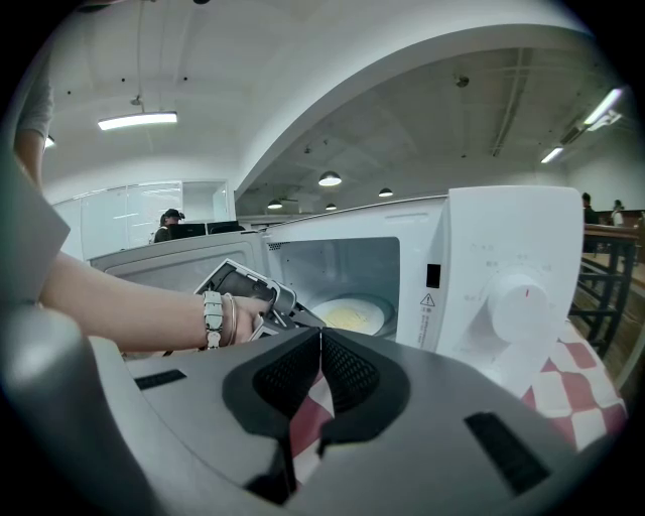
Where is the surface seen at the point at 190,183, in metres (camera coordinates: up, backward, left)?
(1.450, -2.266, 2.639)

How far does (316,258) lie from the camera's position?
18.46 inches

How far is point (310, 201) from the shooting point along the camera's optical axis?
5853 mm

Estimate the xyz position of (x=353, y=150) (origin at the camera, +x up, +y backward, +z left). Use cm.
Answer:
(267.2, -333.1, -72.6)

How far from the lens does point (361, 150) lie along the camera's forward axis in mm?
3347

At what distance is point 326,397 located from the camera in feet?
0.575

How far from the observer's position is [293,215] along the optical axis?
5902 millimetres

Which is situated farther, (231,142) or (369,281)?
(231,142)

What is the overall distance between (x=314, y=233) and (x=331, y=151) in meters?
4.031

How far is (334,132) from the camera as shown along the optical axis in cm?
263.4

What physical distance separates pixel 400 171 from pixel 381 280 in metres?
5.392

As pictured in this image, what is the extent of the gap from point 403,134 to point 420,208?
4.048 meters

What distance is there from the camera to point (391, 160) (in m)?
3.784

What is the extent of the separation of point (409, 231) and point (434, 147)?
4.803 m

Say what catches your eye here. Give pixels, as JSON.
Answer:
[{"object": "control knob", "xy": [520, 301]}]

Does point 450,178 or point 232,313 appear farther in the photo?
point 450,178

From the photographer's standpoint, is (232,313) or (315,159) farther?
(315,159)

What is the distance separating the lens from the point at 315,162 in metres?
3.775
